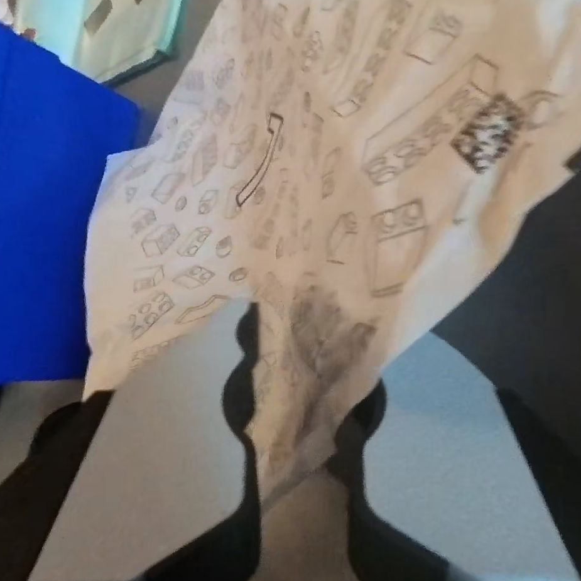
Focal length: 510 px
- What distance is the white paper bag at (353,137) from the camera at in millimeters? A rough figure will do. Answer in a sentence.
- I'd say 118 millimetres.
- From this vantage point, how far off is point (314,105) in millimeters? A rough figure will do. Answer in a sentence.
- The depth is 141 millimetres.
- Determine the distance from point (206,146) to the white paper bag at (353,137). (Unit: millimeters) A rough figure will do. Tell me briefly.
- Around 128 millimetres, point to point.
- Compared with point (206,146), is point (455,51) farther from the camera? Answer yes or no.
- no
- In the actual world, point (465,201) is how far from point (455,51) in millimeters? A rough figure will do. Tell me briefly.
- About 31 millimetres apart.
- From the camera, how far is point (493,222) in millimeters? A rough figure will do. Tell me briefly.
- 80 millimetres or so.
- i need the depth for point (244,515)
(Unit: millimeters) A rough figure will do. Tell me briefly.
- About 69 millimetres from the camera.
